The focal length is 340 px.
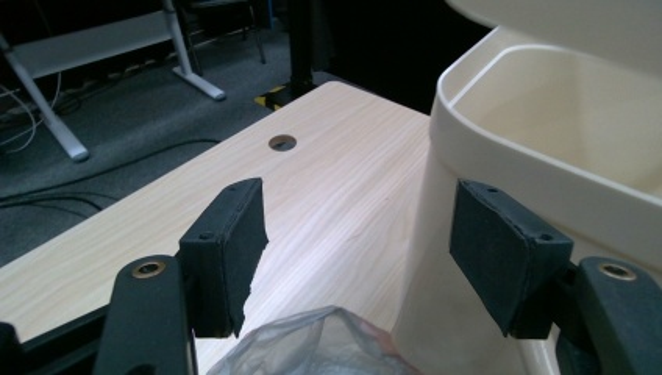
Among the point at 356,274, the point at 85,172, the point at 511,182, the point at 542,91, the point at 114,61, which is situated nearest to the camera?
the point at 511,182

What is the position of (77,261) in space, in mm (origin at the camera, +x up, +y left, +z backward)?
(-92, 317, -420)

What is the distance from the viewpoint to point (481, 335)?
0.187m

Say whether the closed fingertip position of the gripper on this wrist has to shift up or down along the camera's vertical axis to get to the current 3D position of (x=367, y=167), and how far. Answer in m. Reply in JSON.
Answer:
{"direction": "up", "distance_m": 0.040}

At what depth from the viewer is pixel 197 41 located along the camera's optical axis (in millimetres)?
2353

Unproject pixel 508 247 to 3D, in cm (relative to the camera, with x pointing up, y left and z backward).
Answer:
(-1.3, -4.0, -7.6)

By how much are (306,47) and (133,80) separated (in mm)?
1151

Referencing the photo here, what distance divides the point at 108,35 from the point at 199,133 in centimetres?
69.4

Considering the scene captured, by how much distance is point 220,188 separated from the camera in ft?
1.700

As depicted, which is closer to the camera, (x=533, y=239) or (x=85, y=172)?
(x=533, y=239)

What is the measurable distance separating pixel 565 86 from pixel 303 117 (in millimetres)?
486

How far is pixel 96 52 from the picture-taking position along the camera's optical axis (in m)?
1.701

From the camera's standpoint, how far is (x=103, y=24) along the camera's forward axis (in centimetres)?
169.1

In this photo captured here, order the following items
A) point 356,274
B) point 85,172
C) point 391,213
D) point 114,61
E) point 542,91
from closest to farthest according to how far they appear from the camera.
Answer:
1. point 542,91
2. point 356,274
3. point 391,213
4. point 85,172
5. point 114,61

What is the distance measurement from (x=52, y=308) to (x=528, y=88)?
0.512m

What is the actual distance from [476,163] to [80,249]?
0.502m

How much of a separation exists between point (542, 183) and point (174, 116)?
1.946 metres

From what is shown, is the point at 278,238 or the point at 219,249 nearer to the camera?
the point at 219,249

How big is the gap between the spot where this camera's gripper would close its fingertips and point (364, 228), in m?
0.358

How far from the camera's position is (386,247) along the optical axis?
1.456ft

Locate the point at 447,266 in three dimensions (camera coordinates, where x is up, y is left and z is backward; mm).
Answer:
(-40, -59, -173)

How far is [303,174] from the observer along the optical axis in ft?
1.788

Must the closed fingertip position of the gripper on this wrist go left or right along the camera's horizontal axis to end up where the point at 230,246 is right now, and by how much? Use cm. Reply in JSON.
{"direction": "left", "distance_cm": 3.2}

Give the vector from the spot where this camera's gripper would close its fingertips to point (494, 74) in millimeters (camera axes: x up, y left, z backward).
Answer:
(79, -94, -100)

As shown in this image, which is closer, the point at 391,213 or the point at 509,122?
the point at 509,122

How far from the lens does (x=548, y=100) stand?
0.237 metres

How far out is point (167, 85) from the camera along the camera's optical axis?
2022 mm
